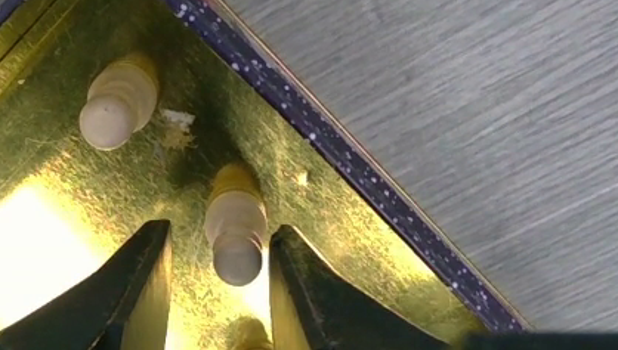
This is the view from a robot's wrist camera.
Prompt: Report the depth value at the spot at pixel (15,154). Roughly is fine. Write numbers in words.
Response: One hundred fifty-four millimetres

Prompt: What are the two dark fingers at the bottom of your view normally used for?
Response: They are normally used for gripping and holding objects.

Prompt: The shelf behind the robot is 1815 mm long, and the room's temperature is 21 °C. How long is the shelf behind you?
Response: 1815 mm

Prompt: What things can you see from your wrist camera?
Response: I can see pale peg-like pieces on a shiny gold surface with a dark speckled rim, a streaky grey surface beside it, and two dark gripper fingers.

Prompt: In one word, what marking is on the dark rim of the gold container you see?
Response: Speckles

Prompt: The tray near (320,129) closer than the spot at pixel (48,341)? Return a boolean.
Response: False

